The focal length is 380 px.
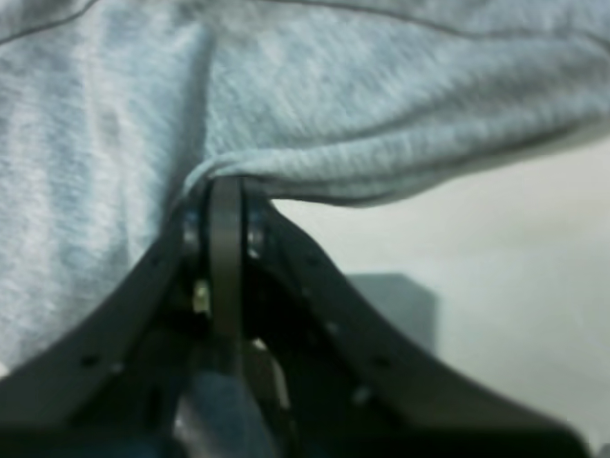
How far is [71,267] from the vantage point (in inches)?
4.39

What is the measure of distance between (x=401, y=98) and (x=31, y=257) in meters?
0.121

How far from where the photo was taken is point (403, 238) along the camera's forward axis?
10.8 centimetres

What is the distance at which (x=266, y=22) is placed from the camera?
0.345 feet

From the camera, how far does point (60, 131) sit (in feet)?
0.362

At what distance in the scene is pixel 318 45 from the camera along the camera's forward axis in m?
0.104

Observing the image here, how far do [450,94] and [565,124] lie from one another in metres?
0.028

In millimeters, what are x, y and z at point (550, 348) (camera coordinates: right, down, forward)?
(63, 31, 107)

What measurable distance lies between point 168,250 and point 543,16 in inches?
4.11

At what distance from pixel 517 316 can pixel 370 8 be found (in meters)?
0.089

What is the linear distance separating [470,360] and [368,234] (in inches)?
1.72

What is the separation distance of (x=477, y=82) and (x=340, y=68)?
33mm

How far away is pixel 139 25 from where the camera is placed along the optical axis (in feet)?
0.348

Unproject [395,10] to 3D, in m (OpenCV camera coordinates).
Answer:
(0.023, -0.056, 0.101)

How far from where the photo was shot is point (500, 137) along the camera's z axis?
10.1 cm

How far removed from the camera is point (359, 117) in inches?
4.11

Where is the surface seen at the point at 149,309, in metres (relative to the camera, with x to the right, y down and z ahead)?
(-0.029, 0.015, 0.067)

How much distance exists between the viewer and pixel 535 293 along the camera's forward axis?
0.345 ft
